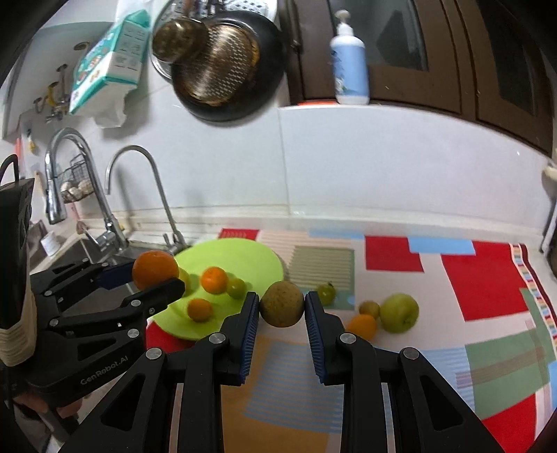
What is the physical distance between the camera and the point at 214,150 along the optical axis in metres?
0.38

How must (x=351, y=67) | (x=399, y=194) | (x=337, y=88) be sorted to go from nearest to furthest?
1. (x=351, y=67)
2. (x=337, y=88)
3. (x=399, y=194)

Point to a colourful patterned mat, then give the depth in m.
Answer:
(435, 279), 0.276 m

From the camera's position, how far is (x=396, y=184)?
1.090 ft

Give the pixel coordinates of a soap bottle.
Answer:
(350, 59)

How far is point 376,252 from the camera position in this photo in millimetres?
345

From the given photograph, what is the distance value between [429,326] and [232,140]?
0.44 metres

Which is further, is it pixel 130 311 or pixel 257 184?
pixel 257 184

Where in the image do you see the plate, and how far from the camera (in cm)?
[251,258], 35.7 cm

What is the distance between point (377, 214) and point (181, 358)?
0.39m

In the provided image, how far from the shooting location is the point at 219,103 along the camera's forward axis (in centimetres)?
29.3

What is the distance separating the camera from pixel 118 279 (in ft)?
0.45

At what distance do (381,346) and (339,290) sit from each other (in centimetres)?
10.6

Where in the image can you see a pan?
[226, 63]

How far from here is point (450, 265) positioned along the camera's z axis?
289mm

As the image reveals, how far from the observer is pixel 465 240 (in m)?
0.31

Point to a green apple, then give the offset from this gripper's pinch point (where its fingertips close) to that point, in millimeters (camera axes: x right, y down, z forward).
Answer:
[399, 313], offset (127, 44, 71)

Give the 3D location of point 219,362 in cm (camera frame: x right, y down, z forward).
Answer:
(-2.2, 4.4, 6.5)

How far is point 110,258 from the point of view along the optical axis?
473mm

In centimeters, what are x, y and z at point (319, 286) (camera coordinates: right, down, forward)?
(5.0, 6.2, 27.8)

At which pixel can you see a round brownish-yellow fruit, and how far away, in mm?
(282, 304), 113 mm

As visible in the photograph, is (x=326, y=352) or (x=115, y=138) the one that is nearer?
(x=326, y=352)

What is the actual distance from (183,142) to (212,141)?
0.251ft
